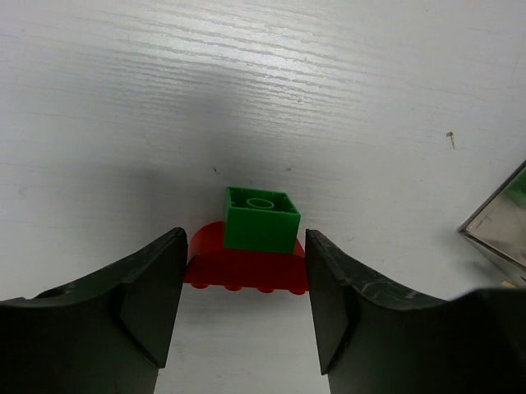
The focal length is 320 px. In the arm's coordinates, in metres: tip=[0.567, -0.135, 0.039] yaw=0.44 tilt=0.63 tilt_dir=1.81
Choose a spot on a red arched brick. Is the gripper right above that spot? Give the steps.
Red arched brick: pixel (247, 268)
Where the gripper would land: (245, 236)
Error right in the image ≈ -0.001 m
Error up in the image ≈ -0.011 m
Image right, in the arm's axes = (cos(yaw), sin(yaw)) = (cos(0.44), sin(0.44)) = (0.905, 0.426)
Image up, in the arm's axes = (-sin(yaw), cos(yaw)) = (-0.426, 0.905)
Move = error right × image right + error up × image up = -0.001 × (0.905, 0.426) + (-0.011) × (-0.426, 0.905) = (0.004, -0.010) m
New position = tip + move = (0.567, -0.135) + (0.004, -0.010) = (0.571, -0.145) m
Distance to move = √(0.004² + (-0.010)²) = 0.011 m
Lined up (within 0.02 m)? 0.011 < 0.02, so yes
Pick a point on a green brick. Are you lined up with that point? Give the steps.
Green brick: pixel (260, 217)
Where the gripper would land: (245, 236)
Error right in the image ≈ 0.005 m
Error up in the image ≈ 0.013 m
Image right, in the arm's axes = (cos(yaw), sin(yaw)) = (cos(0.44), sin(0.44)) = (0.905, 0.426)
Image up, in the arm's axes = (-sin(yaw), cos(yaw)) = (-0.426, 0.905)
Move = error right × image right + error up × image up = 0.005 × (0.905, 0.426) + 0.013 × (-0.426, 0.905) = (-0.001, 0.014) m
New position = tip + move = (0.567, -0.135) + (-0.001, 0.014) = (0.566, -0.121) m
Distance to move = √((-0.001)² + 0.014²) = 0.014 m
Lined up (within 0.02 m)? 0.014 < 0.02, so yes
